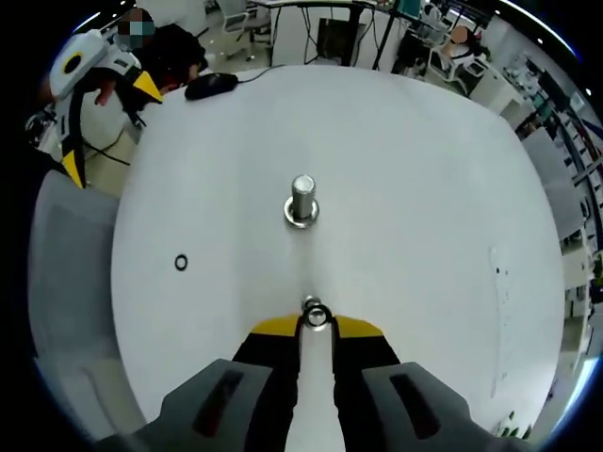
Tell me the distance from the viewpoint to the small washer at column 313, row 313.
Options: 0.070 metres | 0.224 metres | 0.399 metres | 0.125 metres
=> 0.125 metres
Distance, the small washer at column 313, row 313 to the spot at column 169, row 366?
Options: 0.516 metres | 0.193 metres | 0.316 metres | 0.118 metres
=> 0.193 metres
Depth-wise, how much farther is the spot at column 302, row 125 than the spot at column 169, row 366?
Options: 0.061 metres | 0.106 metres
=> 0.106 metres
Find which of the spot at column 312, row 283 and the spot at column 351, row 68 lies farther from the camera.
Options: the spot at column 312, row 283 | the spot at column 351, row 68
=> the spot at column 351, row 68
